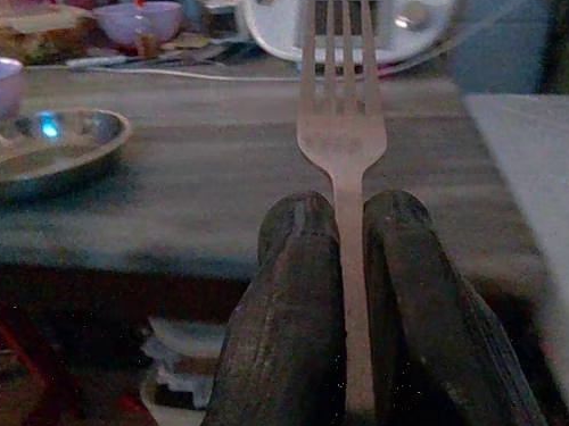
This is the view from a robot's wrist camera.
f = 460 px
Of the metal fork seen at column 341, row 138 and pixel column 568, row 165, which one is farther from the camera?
pixel column 568, row 165
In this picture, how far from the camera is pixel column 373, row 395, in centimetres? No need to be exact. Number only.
7
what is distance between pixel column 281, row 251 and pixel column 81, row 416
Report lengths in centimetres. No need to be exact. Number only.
110
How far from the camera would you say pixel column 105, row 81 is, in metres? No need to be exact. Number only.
0.59
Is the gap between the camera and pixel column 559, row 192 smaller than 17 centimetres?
Nope.
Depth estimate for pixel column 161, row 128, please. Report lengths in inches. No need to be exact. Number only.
17
